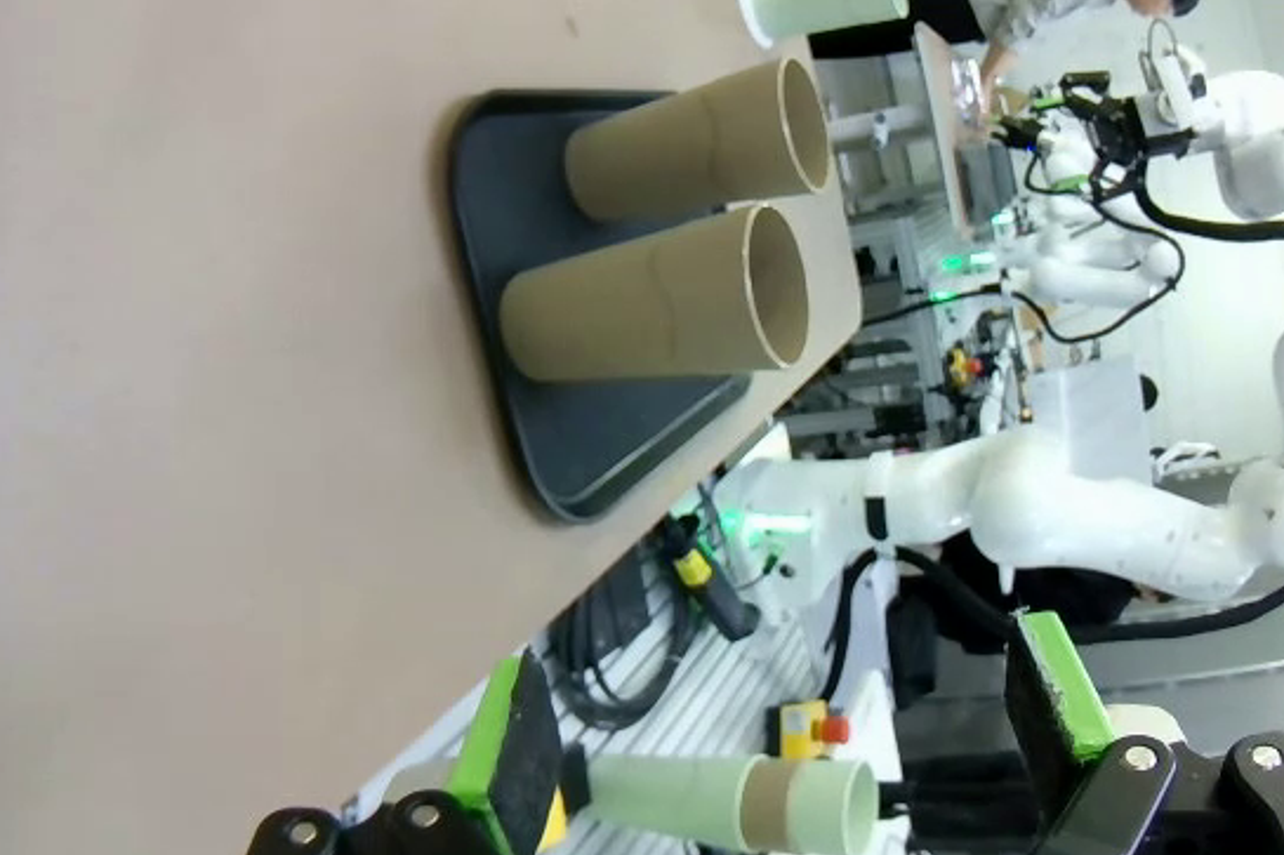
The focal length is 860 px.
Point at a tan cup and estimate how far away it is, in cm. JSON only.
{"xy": [743, 137], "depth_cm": 48.2}
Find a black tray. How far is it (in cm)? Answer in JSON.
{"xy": [590, 439], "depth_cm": 53.6}
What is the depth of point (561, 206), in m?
0.540
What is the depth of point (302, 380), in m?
0.344
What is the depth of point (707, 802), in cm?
63.2
